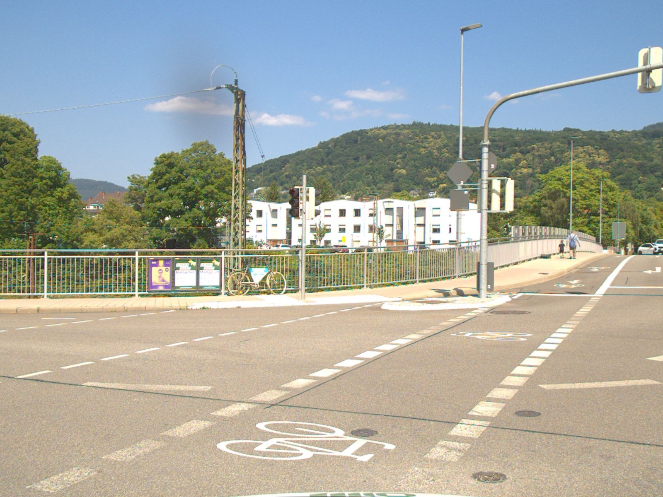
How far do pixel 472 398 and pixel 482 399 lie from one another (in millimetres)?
111

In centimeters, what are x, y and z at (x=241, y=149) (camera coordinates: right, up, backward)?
(-386, 406, -2879)

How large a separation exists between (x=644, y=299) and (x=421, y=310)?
6.49m

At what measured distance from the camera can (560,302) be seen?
1749 cm

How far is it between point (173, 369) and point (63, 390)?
1418 millimetres

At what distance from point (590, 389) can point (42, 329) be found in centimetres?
963

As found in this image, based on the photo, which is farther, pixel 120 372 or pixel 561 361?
pixel 561 361

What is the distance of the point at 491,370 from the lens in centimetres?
800

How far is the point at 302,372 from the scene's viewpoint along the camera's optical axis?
7991mm

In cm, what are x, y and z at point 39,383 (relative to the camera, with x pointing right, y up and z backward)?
(-328, -145, -751)

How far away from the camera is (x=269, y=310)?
52.8ft

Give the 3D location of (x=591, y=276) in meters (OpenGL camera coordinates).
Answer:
(10.27, -1.07, -26.53)

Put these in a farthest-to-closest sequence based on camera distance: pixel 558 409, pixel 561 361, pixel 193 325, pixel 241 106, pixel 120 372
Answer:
pixel 241 106 → pixel 193 325 → pixel 561 361 → pixel 120 372 → pixel 558 409

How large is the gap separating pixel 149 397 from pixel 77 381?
4.36 ft

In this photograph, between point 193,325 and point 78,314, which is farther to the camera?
point 78,314

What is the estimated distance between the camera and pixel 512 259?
105 feet

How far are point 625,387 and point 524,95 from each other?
39.3 feet

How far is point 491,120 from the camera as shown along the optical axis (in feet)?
59.5

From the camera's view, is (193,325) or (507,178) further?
(507,178)

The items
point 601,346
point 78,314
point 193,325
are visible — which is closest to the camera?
point 601,346

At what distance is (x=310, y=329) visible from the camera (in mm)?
12126

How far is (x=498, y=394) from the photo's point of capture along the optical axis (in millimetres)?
6780

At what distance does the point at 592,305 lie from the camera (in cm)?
1669
